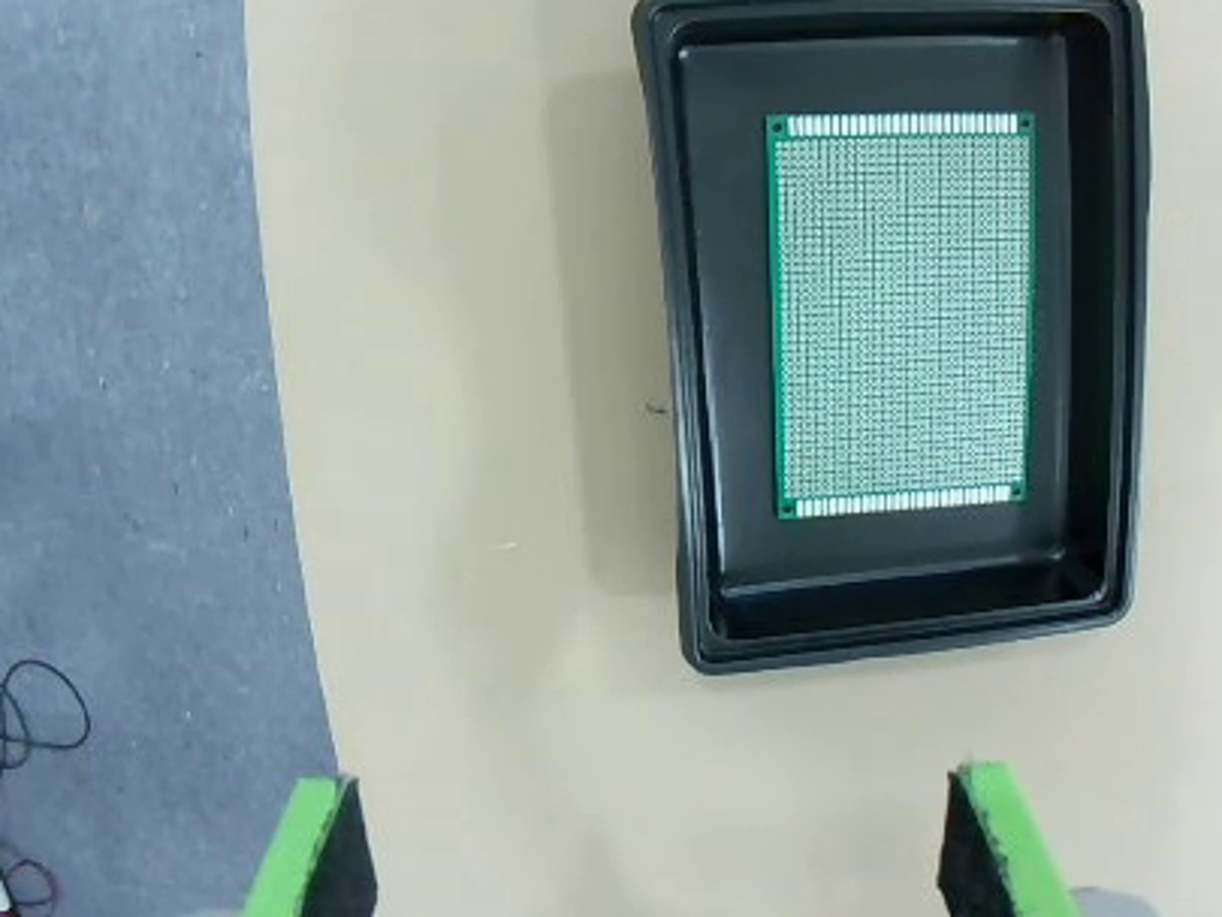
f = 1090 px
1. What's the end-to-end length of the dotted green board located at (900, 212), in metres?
0.118 meters
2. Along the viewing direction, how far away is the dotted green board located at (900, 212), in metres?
0.303 meters
